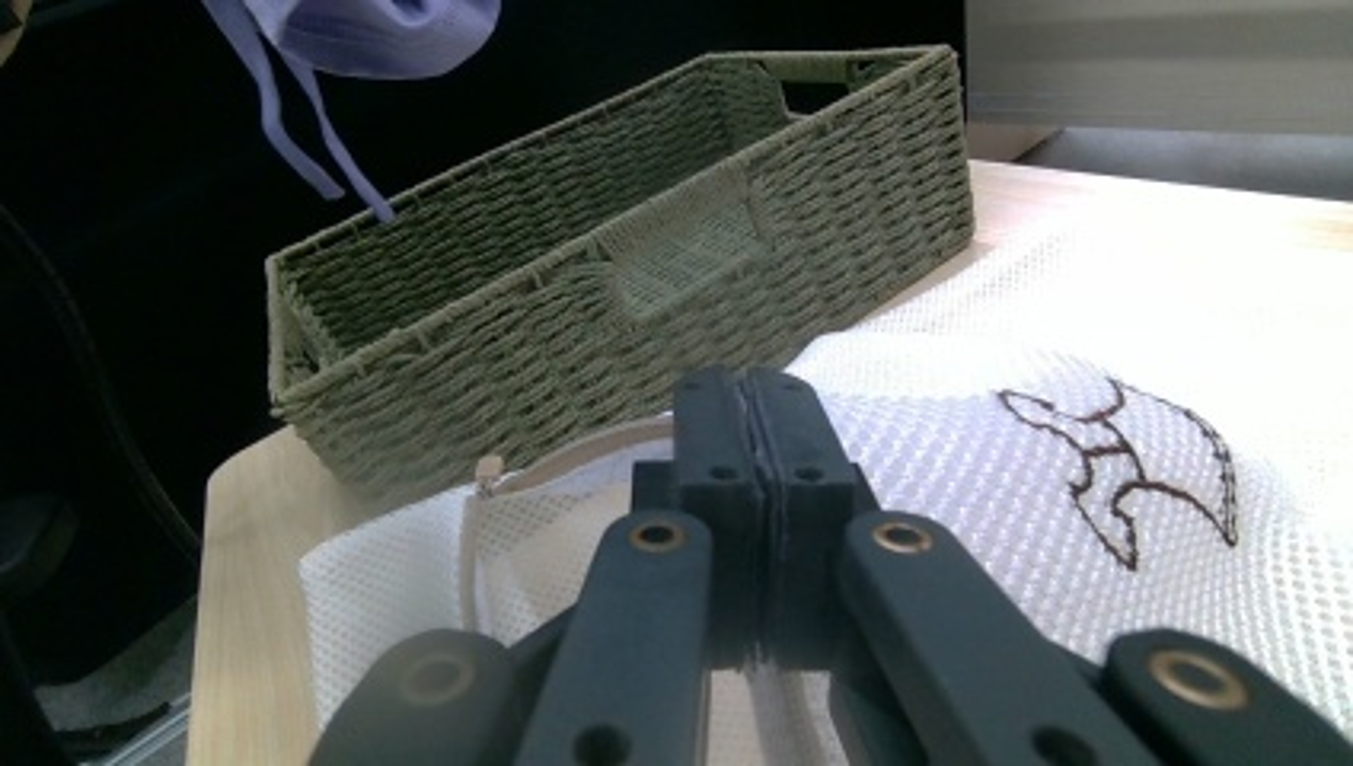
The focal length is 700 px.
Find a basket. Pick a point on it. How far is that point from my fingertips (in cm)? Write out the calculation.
Where the fingertips would meet: at (730, 422), depth ≈ 11.2 cm
Basket: at (786, 199), depth ≈ 35.1 cm
Ahead = object depth - fingertip depth = 35.1 - 11.2 = 23.9 cm
Right of the fingertips ≈ 4.8 cm
Down from the fingertips ≈ -9.9 cm
Distance = √(ahead² + right² + down²) = √(23.9² + 4.8² + (-9.9)²) = 26.3 cm
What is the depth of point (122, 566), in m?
1.08
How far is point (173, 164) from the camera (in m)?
0.91
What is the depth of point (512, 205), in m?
0.54
